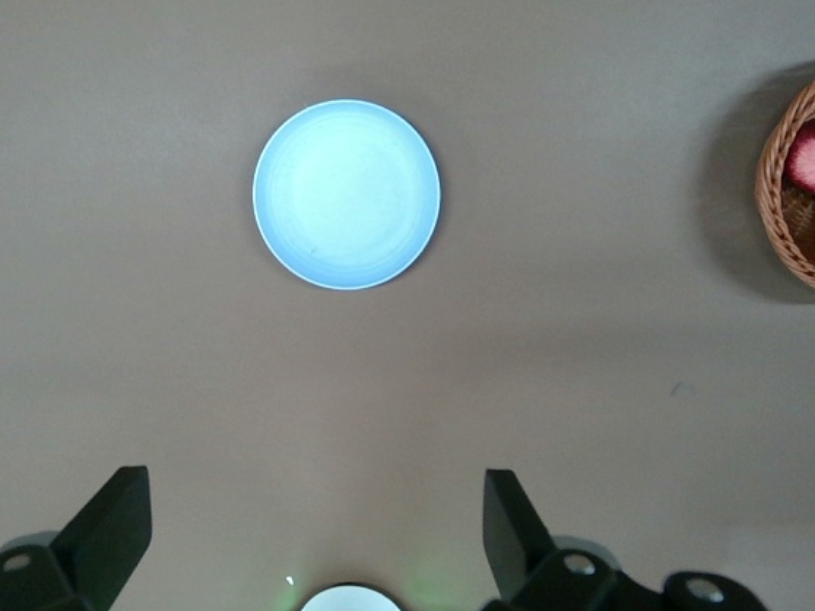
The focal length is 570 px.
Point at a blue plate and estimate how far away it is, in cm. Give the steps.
Pixel: (345, 179)
Endpoints: (346, 100), (346, 288)
Size in pixels = 288 - 100 = 188 px
Real size ≈ 20.0 cm
Distance = focal length * real size / size in pixels = 570 * 20.0 / 188 = 60.6 cm
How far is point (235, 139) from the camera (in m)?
0.621
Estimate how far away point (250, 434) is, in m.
0.681
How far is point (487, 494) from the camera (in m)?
0.147
